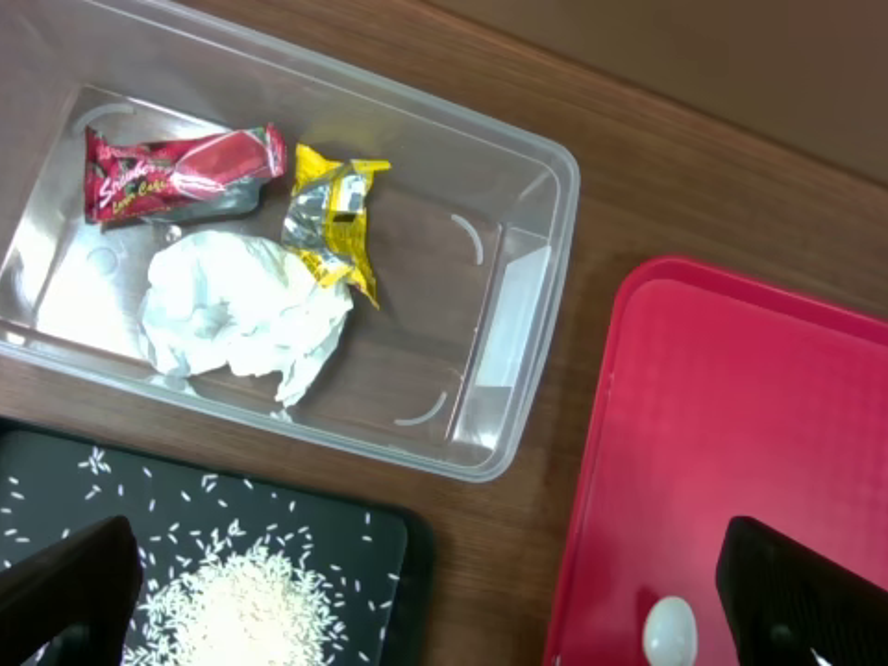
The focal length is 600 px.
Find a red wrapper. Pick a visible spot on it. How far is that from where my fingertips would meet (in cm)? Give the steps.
Where the fingertips would meet: pixel (428, 546), depth ≈ 9.5 cm
Red wrapper: pixel (147, 178), depth ≈ 34.7 cm
Forward = object depth − fingertip depth = 34.7 − 9.5 = 25.2 cm
Right of the fingertips ≈ -16.6 cm
Down from the fingertips ≈ -12.4 cm
Distance = √(forward² + right² + down²) = √(25.2² + (-16.6)² + (-12.4)²) = 32.6 cm
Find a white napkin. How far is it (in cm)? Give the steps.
Location: (237, 308)
Edges: (151, 289), (337, 339)
Size in pixels = √((337 − 151)² + (339 − 289)²) = 193 px
Actual size ≈ 11.0 cm
Distance from the camera = focal length × actual size / size in pixels = 600 × 11.0 / 193 = 34.2 cm
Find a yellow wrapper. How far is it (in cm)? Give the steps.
Location: (324, 234)
Edges: (329, 285), (339, 164)
Size in pixels = √((339 − 329)² + (285 − 164)²) = 121 px
Actual size ≈ 6.9 cm
Distance from the camera = focal length × actual size / size in pixels = 600 × 6.9 / 121 = 34.2 cm
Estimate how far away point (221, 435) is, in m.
0.367
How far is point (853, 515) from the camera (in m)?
0.437
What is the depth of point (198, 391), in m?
0.366
